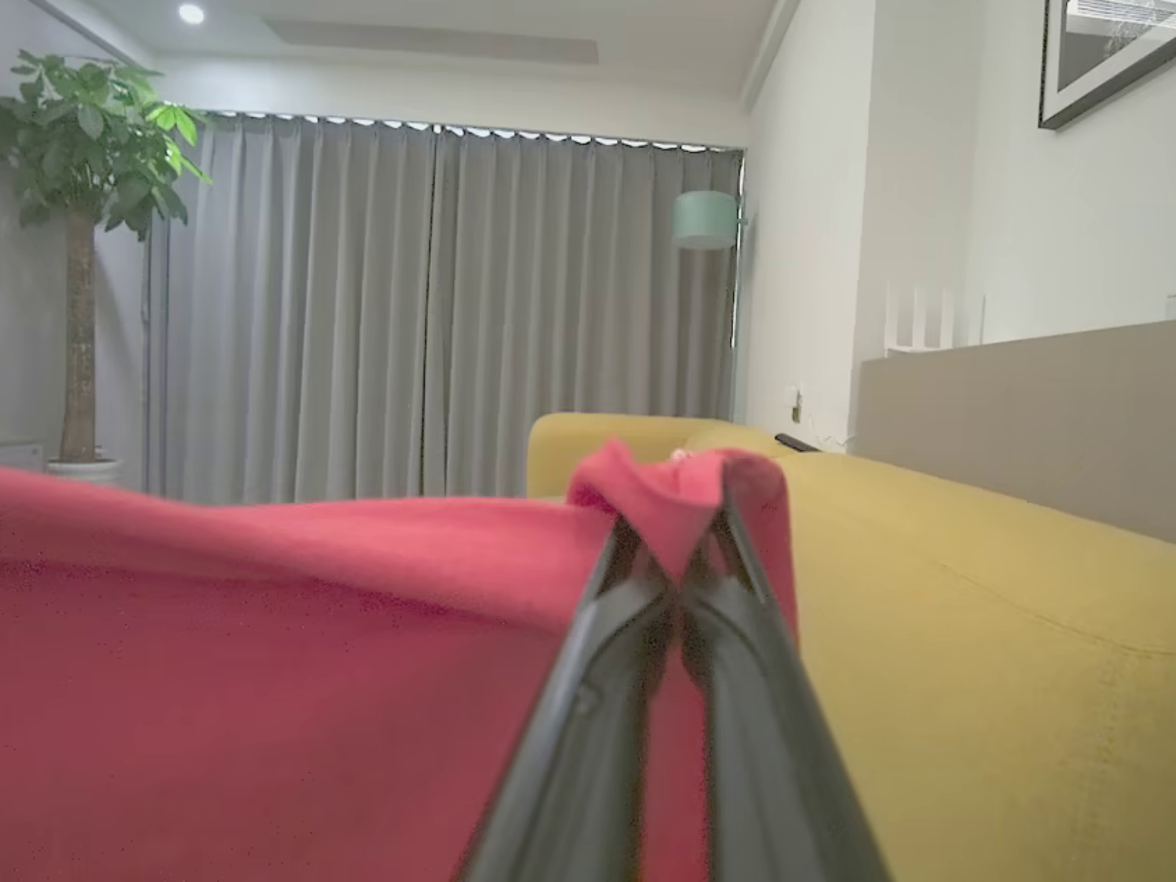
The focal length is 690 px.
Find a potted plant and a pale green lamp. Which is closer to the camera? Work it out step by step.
Potted plant: pixel (78, 159), depth ~ 246.5 cm
Pale green lamp: pixel (705, 220), depth ~ 290.5 cm
Depths: 246.5 < 290.5
Closer: potted plant
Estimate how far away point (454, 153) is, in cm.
338.5
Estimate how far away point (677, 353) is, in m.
3.50
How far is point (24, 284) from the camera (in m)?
2.59
